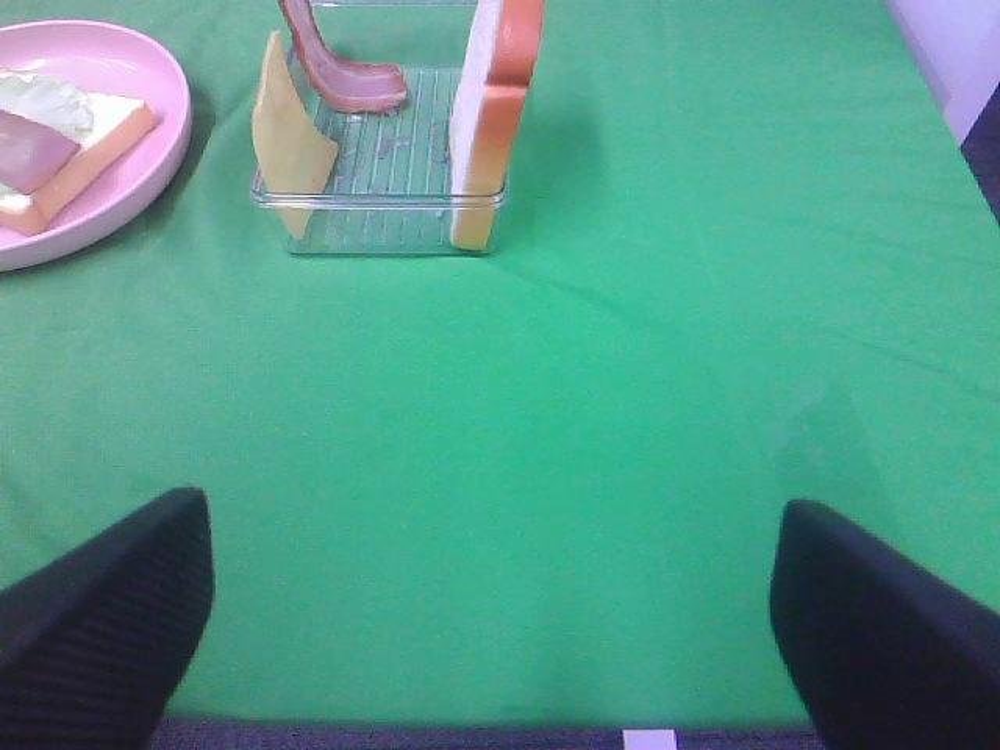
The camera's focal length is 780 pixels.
Question: Find the depth of the white bread slice at x=505, y=38. Report lengths in cm.
Answer: 34.3

Question: Relative to my gripper, is the cheese slice at x=297, y=157 on the left or the right?
Answer: left

Question: Say how far the tool tip is from the bacon strip at x=352, y=86. Report lengths in cm.
Answer: 44.7

Question: In the left-right direction, how far is the white bread slice at x=505, y=38 from the fingers in cm?
Answer: right 0.8

Question: The white bread slice at x=505, y=38 - up or down from the tool axis in the wrist image?
Answer: up

Question: depth from camera for the cheese slice at x=297, y=157
Report lengths in cm.
Answer: 43.9

